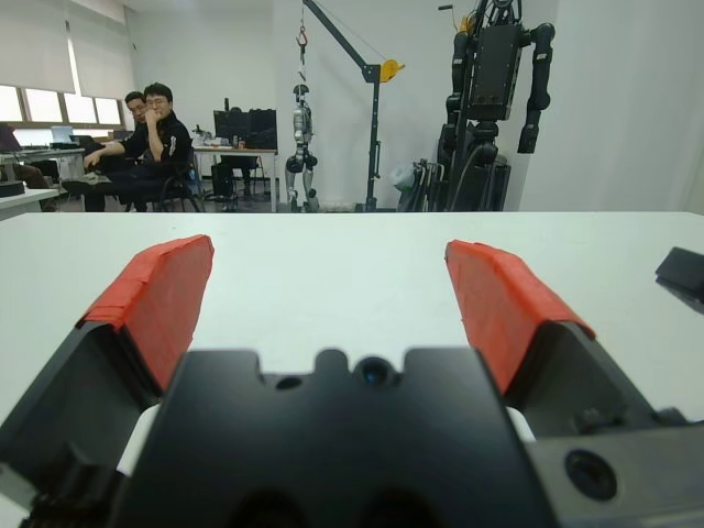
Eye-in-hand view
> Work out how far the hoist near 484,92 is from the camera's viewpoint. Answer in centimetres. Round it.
201
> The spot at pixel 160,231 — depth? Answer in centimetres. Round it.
60
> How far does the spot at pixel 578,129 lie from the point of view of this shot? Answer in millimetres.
2632
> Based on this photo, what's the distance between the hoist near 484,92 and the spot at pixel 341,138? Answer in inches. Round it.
70
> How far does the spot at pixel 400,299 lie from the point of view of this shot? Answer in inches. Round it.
13
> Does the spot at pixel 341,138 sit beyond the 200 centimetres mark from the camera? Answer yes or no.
Yes
